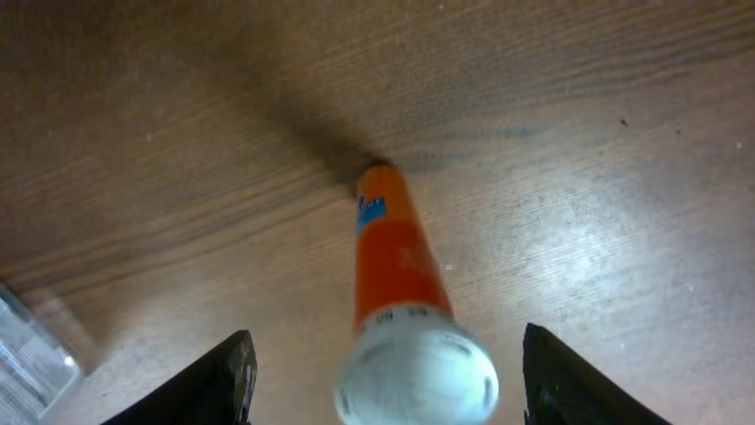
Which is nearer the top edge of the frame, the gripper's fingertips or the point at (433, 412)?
The gripper's fingertips.
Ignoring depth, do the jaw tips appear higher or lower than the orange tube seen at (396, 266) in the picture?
Lower.
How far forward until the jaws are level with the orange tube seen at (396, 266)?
0.6 in forward.
